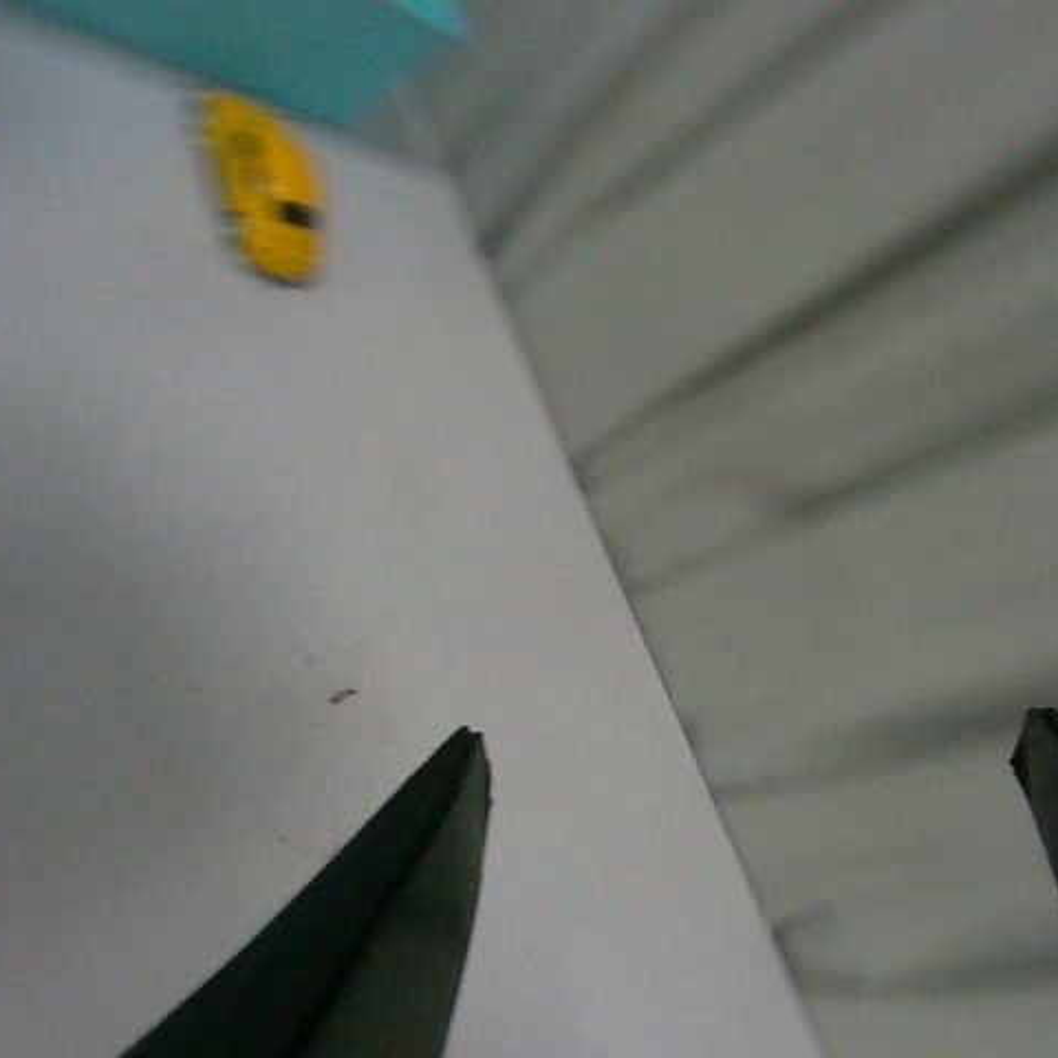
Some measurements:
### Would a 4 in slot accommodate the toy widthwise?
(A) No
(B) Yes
B

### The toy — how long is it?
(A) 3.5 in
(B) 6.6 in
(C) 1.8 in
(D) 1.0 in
A

